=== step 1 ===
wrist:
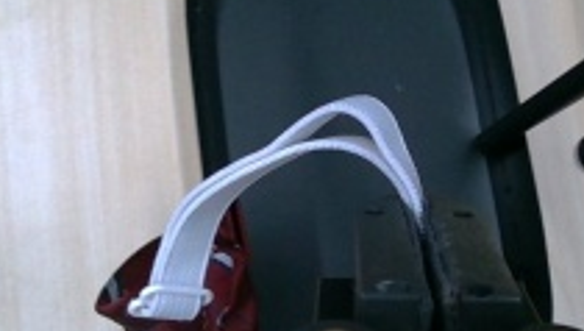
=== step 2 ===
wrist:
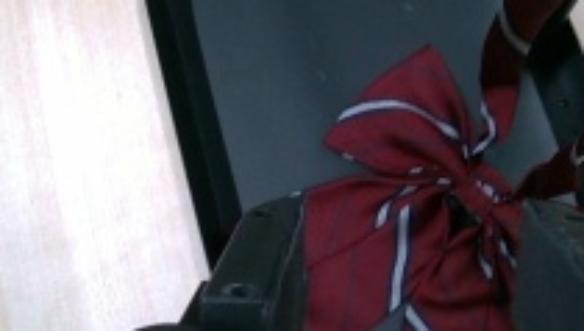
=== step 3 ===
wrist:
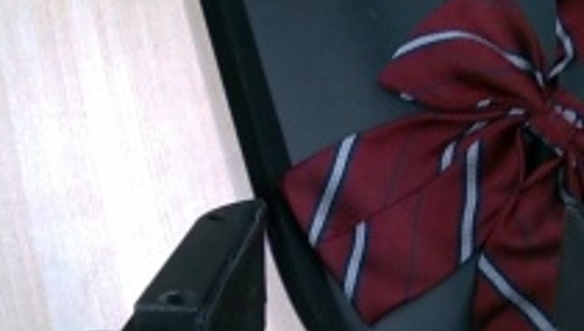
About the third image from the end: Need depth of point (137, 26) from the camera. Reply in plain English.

Along the camera's viewing axis, point (137, 26) is 32.1 centimeters out.

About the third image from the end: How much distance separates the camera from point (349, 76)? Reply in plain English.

Point (349, 76) has a depth from the camera of 31.9 centimeters.

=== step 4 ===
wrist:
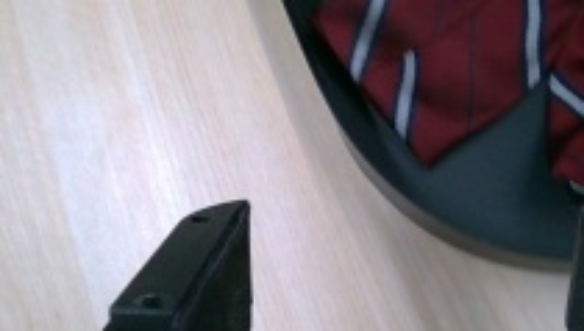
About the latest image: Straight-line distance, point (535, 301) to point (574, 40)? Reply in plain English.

Going straight from point (535, 301) to point (574, 40) covers 7.8 centimeters.

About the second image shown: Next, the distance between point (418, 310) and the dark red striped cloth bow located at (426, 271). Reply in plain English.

The distance from point (418, 310) to the dark red striped cloth bow located at (426, 271) is 1.6 centimeters.

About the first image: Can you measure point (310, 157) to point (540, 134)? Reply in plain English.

The vector from point (310, 157) to point (540, 134) has a length of 12.9 centimeters.

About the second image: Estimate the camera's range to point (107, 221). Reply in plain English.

From the lens, point (107, 221) is about 26.0 centimeters away.

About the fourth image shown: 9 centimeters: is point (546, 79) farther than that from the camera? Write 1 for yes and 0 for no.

1

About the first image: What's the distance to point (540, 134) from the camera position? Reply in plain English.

The camera is separated from point (540, 134) by 32.3 centimeters.

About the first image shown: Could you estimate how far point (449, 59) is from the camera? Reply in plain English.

The estimated depth of point (449, 59) from the camera is 32.5 centimeters.

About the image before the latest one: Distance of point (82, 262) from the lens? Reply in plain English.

Along the camera's viewing axis, point (82, 262) is 23.5 centimeters out.

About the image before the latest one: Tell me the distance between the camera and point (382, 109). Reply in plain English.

From the look of it, point (382, 109) is 22.9 centimeters from the camera.

